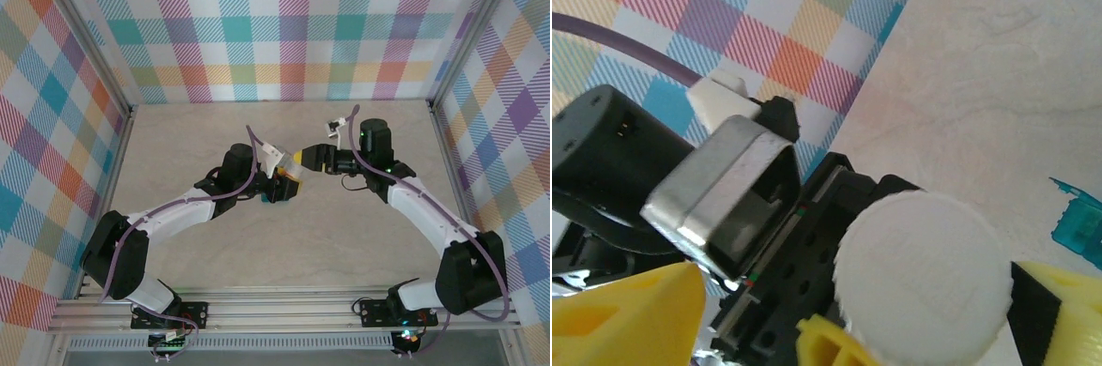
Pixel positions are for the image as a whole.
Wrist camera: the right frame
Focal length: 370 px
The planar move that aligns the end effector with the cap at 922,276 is 1.5 centimetres to the right and 1.0 centimetres up.
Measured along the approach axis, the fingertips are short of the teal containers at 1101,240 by 13.7 centimetres.
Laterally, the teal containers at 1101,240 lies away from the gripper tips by 17.9 centimetres to the right.
